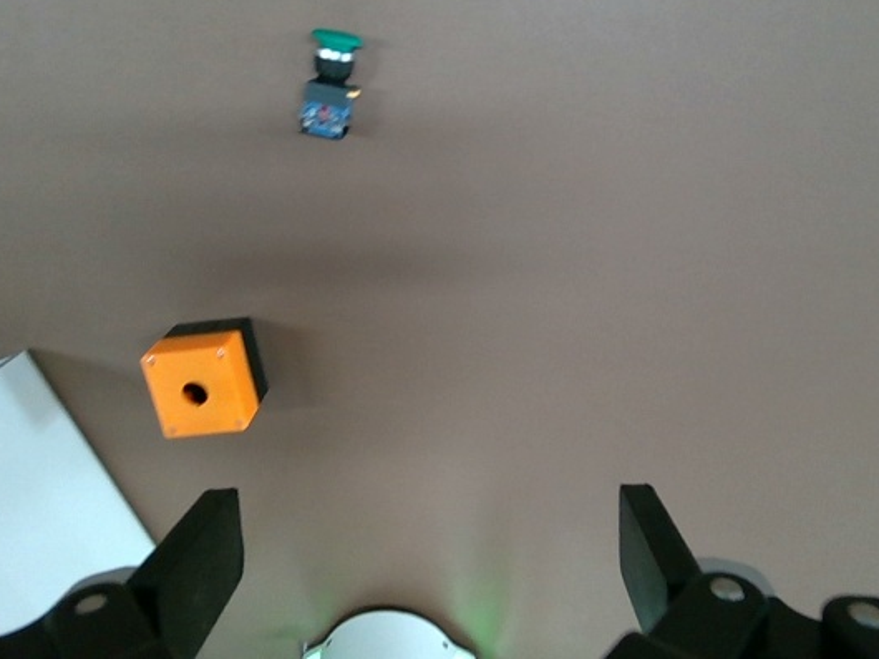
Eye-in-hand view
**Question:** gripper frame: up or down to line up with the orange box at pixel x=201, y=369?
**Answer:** Down

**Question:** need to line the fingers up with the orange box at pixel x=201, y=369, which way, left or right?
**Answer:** Left

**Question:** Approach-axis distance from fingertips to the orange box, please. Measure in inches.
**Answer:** Roughly 13.9 inches

